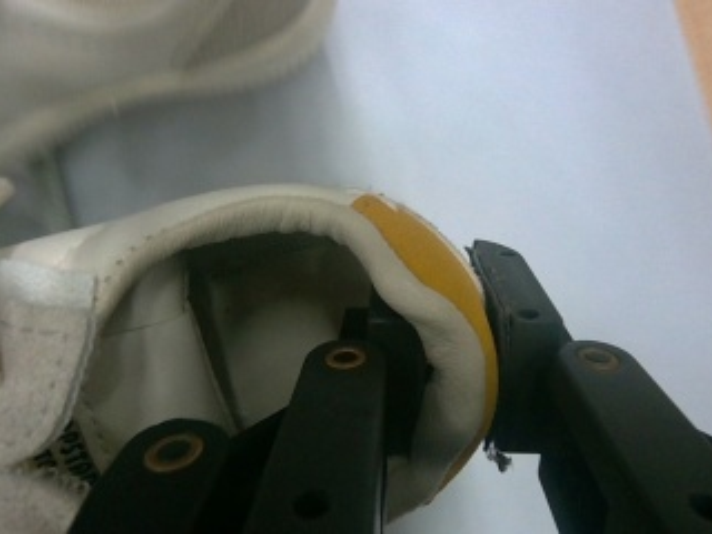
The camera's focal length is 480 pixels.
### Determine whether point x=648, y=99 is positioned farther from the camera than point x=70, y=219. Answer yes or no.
no

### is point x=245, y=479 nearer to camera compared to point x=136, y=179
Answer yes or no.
yes

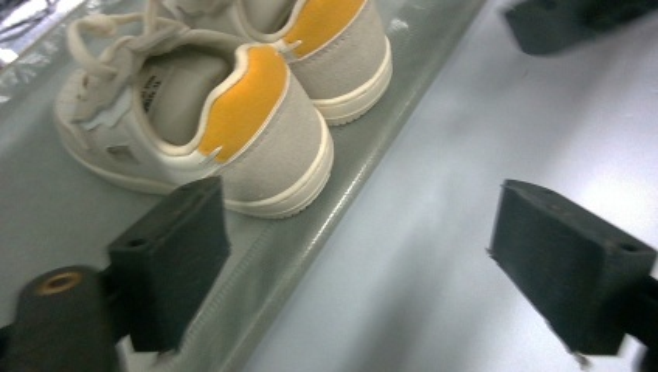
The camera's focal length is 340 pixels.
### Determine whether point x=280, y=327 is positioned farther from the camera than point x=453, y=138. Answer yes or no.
no

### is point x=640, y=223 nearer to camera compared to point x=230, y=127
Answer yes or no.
no

